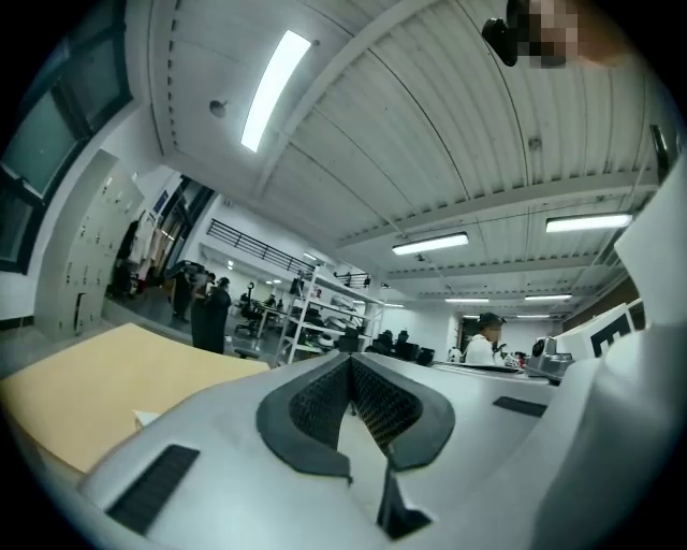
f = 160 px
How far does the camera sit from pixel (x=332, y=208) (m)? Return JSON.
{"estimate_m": 2.51}
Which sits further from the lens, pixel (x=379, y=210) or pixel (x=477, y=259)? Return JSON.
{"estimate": "pixel (x=477, y=259)"}
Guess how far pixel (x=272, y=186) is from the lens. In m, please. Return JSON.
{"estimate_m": 2.25}
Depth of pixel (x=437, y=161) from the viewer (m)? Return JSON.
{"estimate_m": 1.33}
